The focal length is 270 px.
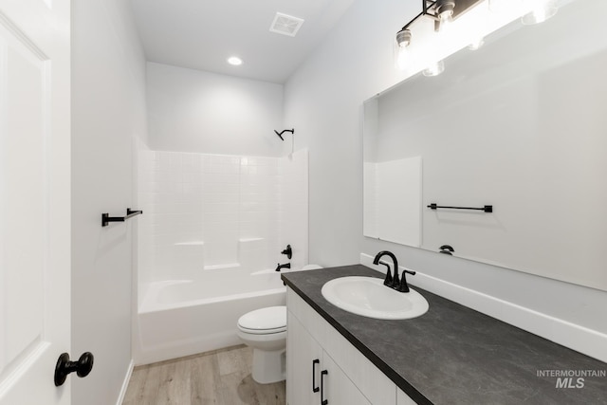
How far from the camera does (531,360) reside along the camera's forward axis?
755mm

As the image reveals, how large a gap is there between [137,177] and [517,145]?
2.61 meters

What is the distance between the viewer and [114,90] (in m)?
1.59

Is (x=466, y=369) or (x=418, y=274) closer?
(x=466, y=369)

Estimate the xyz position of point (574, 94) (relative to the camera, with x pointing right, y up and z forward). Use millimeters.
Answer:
(832, 332, 814)

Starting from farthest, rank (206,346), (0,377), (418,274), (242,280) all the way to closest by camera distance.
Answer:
(242,280) → (206,346) → (418,274) → (0,377)

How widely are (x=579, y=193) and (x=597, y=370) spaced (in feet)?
1.60

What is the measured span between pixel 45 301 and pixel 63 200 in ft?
0.72

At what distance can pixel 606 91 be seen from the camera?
0.75m

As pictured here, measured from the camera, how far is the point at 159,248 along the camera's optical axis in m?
2.82

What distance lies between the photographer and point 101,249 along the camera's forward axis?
4.42 ft

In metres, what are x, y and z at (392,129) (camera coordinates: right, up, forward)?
(0.52, 0.43, 1.55)

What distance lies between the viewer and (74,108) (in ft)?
3.43

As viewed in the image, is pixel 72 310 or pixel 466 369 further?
pixel 72 310

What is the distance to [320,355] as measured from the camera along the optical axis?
115 cm

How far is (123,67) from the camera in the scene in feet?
5.95

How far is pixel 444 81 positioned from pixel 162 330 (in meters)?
2.61

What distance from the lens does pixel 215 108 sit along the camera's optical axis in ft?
10.0

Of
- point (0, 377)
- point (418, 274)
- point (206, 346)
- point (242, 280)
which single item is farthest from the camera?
point (242, 280)

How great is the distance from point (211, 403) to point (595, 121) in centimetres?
235

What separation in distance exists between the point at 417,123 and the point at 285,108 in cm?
220

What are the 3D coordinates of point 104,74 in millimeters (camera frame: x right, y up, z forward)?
(-1063, 685, 1419)

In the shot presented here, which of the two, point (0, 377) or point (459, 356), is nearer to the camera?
point (0, 377)
